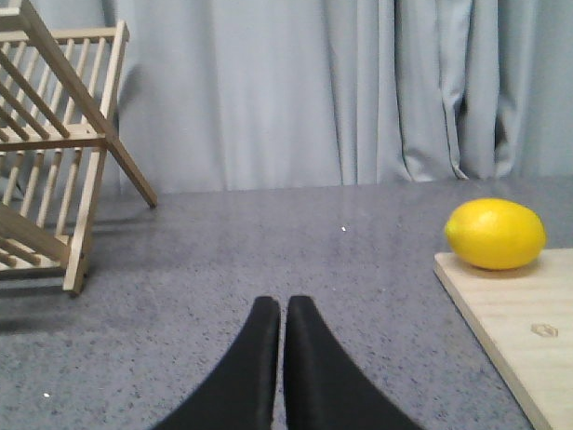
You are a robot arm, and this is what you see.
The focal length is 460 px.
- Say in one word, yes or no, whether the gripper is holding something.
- No
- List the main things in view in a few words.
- Wooden rack, yellow fruit, board, speckled countertop, curtain
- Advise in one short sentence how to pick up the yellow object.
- Grip it gently around its sides so it doesn't roll or get squashed.
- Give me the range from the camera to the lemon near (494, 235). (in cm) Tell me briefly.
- The depth is 38.8 centimetres.
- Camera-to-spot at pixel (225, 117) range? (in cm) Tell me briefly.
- Around 75.9 centimetres.
